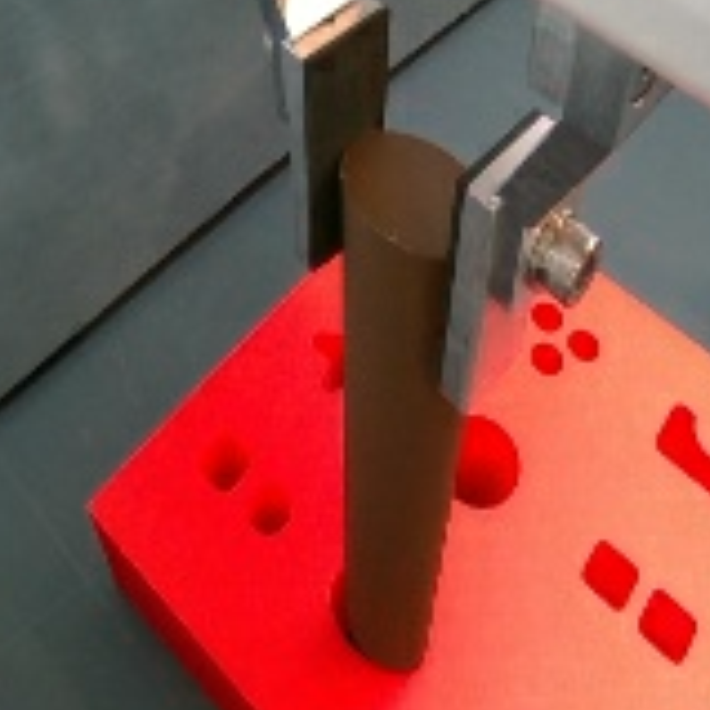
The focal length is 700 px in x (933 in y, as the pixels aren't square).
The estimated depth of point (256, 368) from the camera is 310mm.
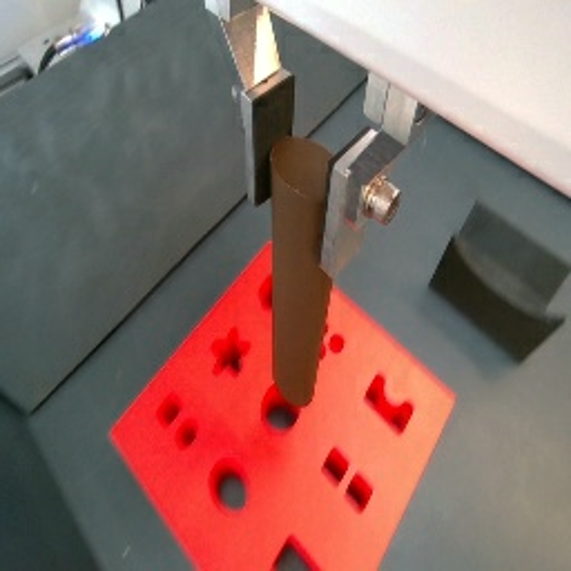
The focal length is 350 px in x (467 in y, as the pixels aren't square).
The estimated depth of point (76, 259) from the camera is 383mm.
